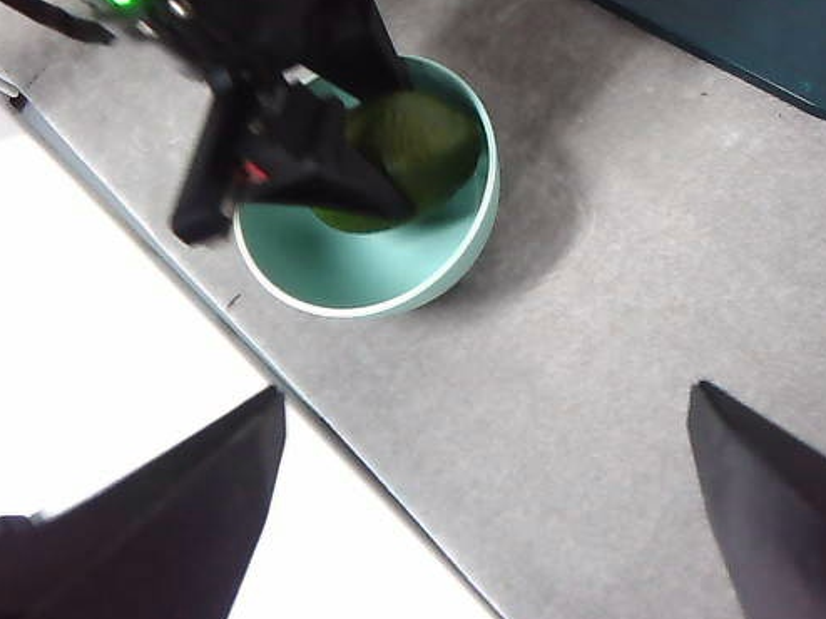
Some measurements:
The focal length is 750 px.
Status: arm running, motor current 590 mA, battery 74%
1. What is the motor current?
590 mA
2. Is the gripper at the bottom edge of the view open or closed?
It is open.
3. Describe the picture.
A black robotic gripper reaches into a light teal bowl holding a green object on a grey surface, seen from between the dark fingers of another gripper.
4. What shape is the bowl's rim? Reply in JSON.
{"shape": "round"}
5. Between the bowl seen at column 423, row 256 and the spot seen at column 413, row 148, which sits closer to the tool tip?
spot seen at column 413, row 148
